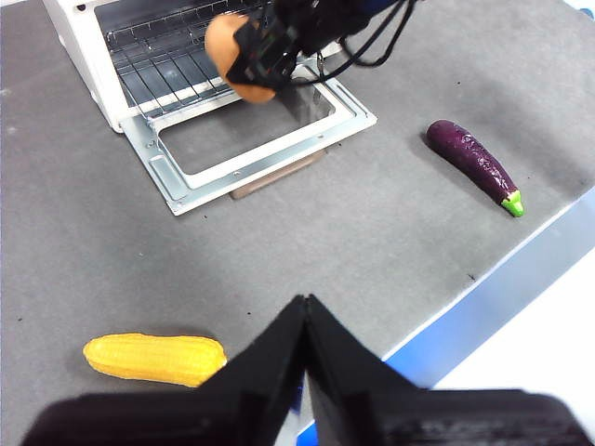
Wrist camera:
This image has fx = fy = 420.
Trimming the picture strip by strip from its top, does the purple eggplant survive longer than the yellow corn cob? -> no
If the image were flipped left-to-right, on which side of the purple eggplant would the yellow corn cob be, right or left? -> right
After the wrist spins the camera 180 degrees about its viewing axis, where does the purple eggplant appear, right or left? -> left
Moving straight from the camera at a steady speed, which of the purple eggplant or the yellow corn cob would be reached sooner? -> the yellow corn cob
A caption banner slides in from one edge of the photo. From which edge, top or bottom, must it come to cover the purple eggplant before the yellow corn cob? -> top
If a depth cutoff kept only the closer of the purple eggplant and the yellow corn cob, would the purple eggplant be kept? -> no
